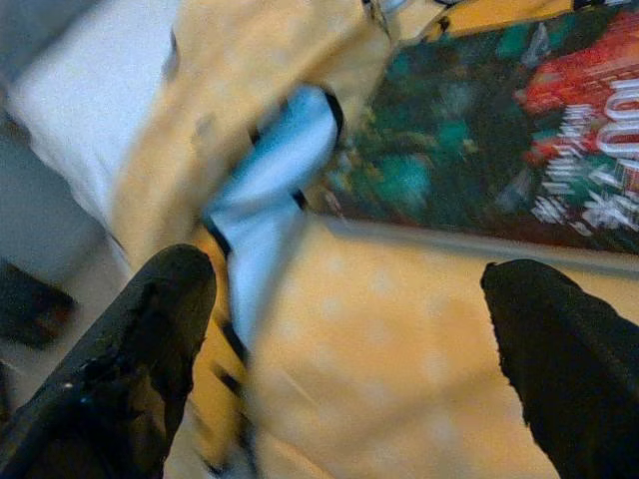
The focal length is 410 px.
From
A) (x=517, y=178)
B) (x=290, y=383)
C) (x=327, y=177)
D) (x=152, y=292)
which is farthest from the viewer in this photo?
(x=327, y=177)

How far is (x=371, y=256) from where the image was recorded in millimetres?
201

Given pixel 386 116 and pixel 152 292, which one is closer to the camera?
pixel 152 292

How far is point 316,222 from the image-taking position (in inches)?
8.96

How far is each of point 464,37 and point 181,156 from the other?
0.18 metres

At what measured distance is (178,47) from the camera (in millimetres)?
355

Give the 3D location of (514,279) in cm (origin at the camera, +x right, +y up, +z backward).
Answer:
(4.3, -0.9, -8.8)

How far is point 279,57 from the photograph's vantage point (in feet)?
0.85

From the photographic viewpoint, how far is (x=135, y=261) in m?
0.24

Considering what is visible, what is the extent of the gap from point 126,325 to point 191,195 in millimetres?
182

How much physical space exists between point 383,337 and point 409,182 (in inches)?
2.99

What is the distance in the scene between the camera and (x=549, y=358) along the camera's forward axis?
7.5 centimetres

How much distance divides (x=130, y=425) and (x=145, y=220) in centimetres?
20.1

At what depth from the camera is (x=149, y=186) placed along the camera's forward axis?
25.8 cm

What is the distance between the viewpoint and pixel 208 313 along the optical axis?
0.324 feet

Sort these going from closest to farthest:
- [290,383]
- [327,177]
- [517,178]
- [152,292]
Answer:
[152,292], [517,178], [290,383], [327,177]

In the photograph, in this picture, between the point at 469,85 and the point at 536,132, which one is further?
the point at 469,85

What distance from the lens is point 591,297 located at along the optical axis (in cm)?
7.6

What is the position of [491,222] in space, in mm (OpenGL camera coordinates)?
(70, 6, -164)

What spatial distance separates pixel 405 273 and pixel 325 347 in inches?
2.01

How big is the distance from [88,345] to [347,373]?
0.440ft

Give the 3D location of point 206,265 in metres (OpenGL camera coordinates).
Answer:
(-0.027, -0.007, -0.096)

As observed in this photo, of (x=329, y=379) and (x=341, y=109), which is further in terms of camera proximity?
(x=341, y=109)
